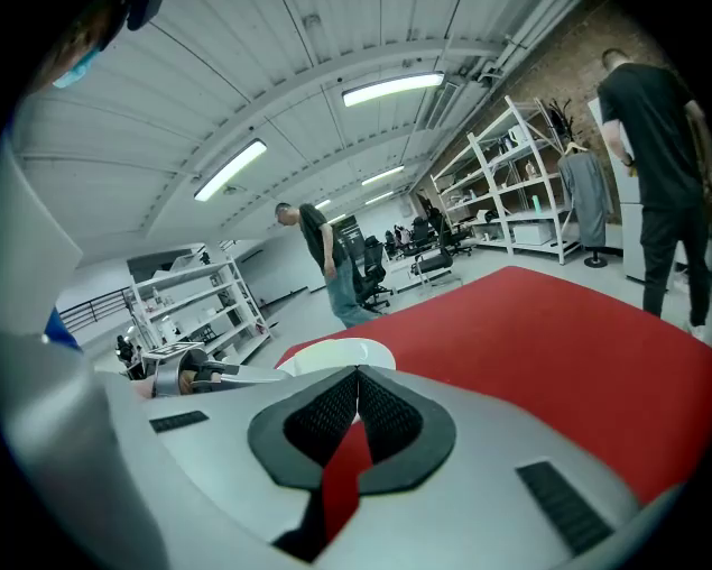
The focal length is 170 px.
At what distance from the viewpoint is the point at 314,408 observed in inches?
2.61

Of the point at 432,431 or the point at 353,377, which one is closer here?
the point at 432,431

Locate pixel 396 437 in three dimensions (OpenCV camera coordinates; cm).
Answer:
(1.9, 7.4, 6.5)

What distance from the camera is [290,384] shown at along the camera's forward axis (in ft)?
0.261

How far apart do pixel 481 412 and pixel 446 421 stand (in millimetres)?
17

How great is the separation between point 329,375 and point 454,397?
0.224 feet

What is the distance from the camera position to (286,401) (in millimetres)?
64

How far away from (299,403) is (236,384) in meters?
0.134

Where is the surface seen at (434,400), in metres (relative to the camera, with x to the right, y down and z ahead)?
(0.035, 0.051, 0.063)

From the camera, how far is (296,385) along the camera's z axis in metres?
0.079

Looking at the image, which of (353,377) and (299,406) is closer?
(299,406)

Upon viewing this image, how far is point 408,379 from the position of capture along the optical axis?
3.29 inches

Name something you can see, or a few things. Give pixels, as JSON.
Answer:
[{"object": "plate", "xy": [332, 355]}]

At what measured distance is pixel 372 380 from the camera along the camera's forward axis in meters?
0.088

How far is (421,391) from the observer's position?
0.071 meters

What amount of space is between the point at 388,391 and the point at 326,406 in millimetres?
32

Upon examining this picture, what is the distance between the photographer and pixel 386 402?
0.247ft
